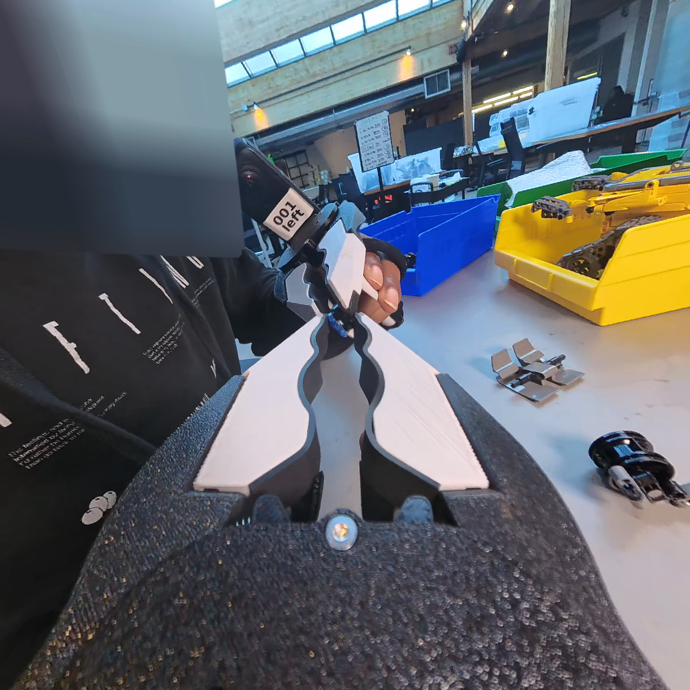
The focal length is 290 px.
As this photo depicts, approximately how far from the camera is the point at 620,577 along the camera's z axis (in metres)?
0.14

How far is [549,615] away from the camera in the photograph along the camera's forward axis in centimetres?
4.2

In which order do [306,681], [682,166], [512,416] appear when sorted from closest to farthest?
[306,681], [512,416], [682,166]

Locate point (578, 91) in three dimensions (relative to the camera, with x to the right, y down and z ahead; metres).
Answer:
(2.377, -2.585, 2.948)

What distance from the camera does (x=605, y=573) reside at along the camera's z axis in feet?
0.47

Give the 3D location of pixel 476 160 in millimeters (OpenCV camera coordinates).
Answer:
(2220, -3125, 4892)

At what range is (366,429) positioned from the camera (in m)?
0.08

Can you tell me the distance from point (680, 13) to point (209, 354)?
673.7cm

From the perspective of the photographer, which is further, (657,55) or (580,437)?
(657,55)

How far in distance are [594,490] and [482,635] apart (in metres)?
0.19

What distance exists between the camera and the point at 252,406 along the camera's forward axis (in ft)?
0.27

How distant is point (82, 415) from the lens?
0.16 metres

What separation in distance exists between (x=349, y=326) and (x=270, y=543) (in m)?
0.11

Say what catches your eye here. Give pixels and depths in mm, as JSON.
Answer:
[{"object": "blue bin", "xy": [448, 239], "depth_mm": 486}, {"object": "metal clip", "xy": [537, 369], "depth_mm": 254}]

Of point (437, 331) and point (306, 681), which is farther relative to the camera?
point (437, 331)

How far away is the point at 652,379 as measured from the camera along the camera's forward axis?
0.23 metres

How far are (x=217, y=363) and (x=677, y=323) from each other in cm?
45.1

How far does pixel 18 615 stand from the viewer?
0.490 feet
